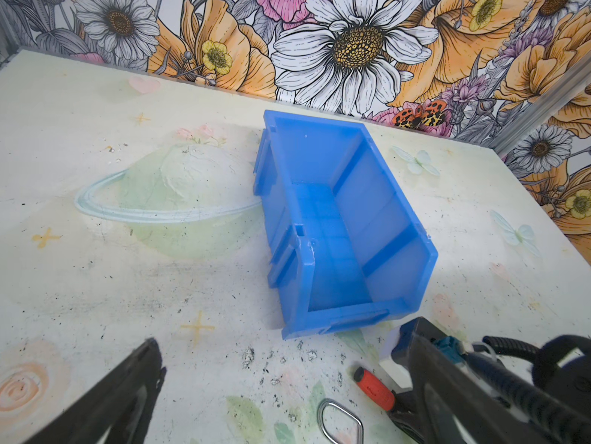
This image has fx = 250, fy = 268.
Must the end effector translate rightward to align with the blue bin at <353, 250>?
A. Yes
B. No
A
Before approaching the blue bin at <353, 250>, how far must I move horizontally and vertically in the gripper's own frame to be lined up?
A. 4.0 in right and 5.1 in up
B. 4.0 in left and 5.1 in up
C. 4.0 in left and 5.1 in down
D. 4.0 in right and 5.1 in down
D
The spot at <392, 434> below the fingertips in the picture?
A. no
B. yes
B
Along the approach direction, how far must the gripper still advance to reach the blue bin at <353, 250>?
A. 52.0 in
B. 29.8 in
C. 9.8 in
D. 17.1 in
C
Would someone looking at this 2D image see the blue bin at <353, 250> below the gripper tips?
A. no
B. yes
A
